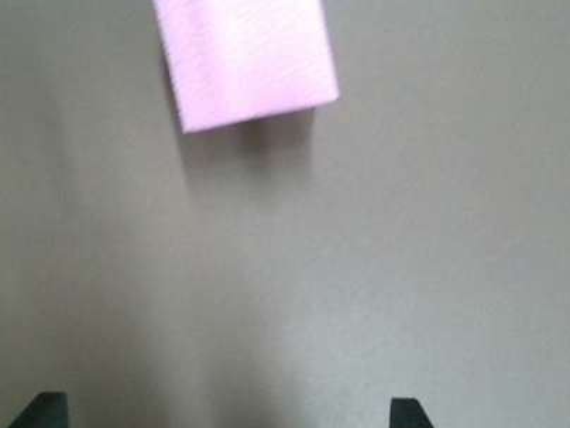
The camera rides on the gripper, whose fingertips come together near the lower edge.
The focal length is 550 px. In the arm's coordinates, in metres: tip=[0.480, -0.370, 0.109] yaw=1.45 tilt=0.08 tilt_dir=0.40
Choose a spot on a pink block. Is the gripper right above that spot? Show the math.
Pink block: pixel (244, 31)
Spot straight below the gripper: (234, 305)
Offset right in the picture ≈ 0.009 m
Offset up in the picture ≈ 0.124 m
Picture right, in the arm's axes = (cos(yaw), sin(yaw)) = (cos(1.45), sin(1.45)) = (0.121, 0.993)
Picture up, in the arm's axes = (-sin(yaw), cos(yaw)) = (-0.993, 0.121)
Move = offset right × picture right + offset up × picture up = 0.009 × (0.121, 0.993) + 0.124 × (-0.993, 0.121) = (-0.122, 0.024) m
Goal = tip + move = (0.480, -0.370) + (-0.122, 0.024) = (0.358, -0.346) m
Length of the move = √((-0.122)² + 0.024²) = 0.124 m
Lined up (within 0.02 m)? 0.124 ≥ 0.02, so no
